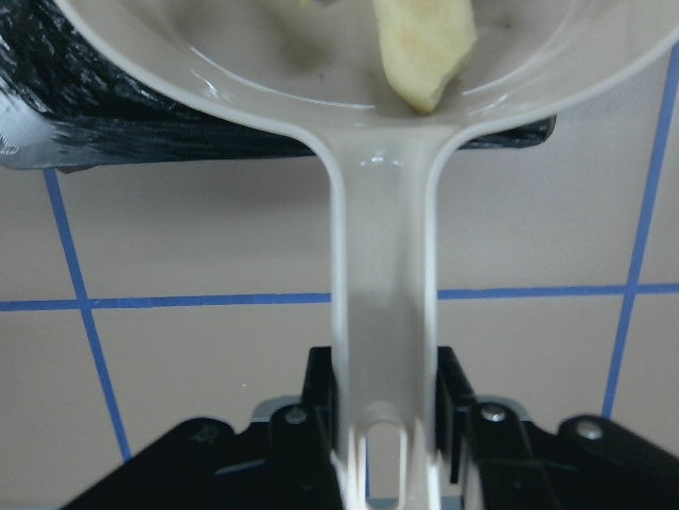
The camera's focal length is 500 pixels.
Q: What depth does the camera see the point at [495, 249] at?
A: It's about 41.5 cm away.
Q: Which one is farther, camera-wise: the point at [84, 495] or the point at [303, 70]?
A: The more distant is the point at [303, 70].
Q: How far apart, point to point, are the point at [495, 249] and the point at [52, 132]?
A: Just about 32.6 cm.
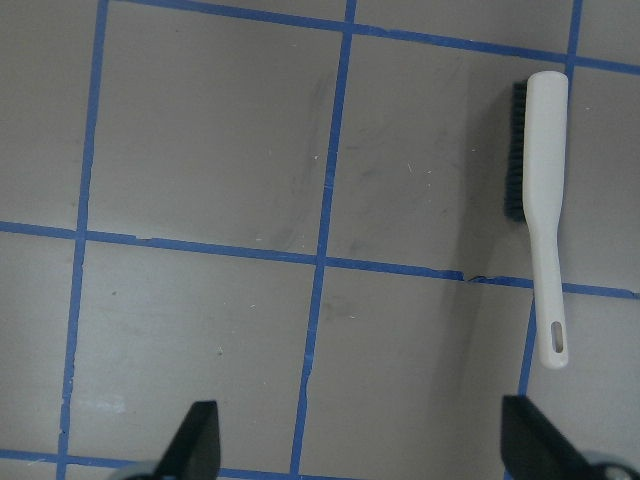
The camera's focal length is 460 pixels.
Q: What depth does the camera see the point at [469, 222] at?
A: It's about 49.2 cm away.
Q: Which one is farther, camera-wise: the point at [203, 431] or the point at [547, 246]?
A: The more distant is the point at [547, 246].
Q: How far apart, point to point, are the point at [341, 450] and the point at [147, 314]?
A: Just about 25.4 cm.
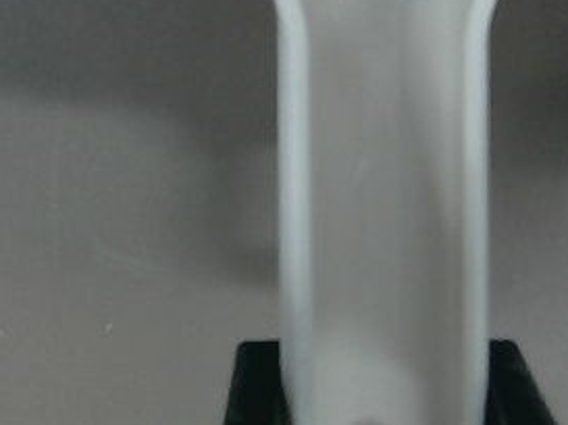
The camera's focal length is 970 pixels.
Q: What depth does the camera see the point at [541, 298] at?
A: It's about 24.0 cm away.
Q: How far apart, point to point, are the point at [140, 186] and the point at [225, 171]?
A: Just about 2.1 cm.
